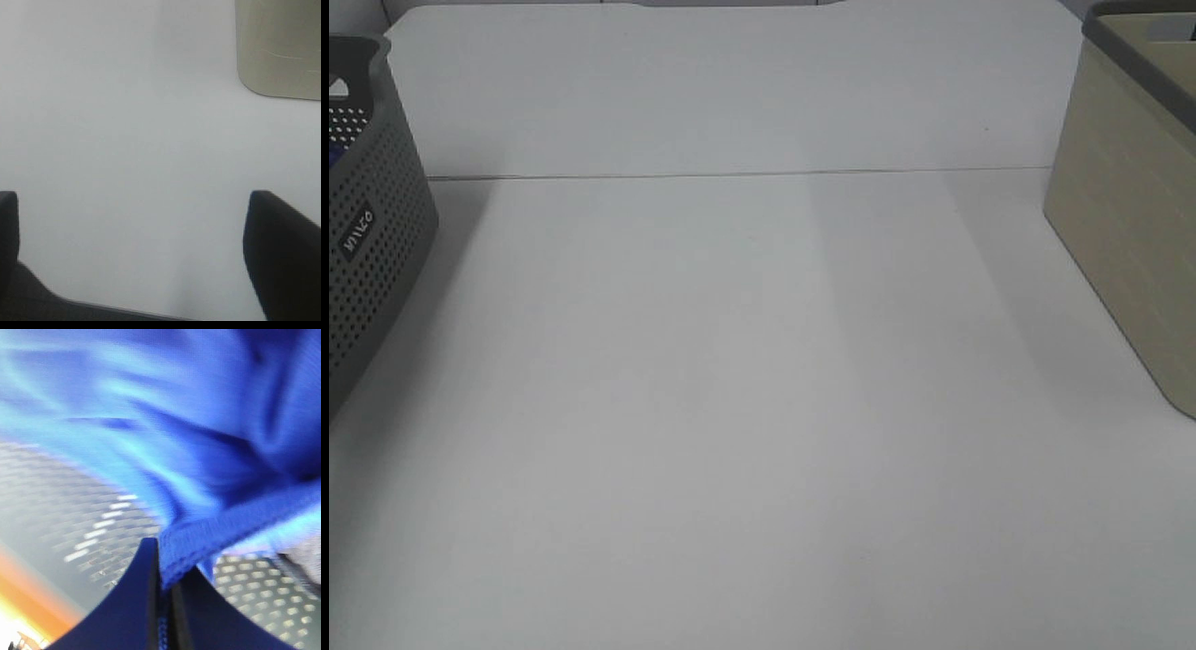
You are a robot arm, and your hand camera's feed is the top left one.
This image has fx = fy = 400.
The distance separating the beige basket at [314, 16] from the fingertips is 24.8 centimetres.
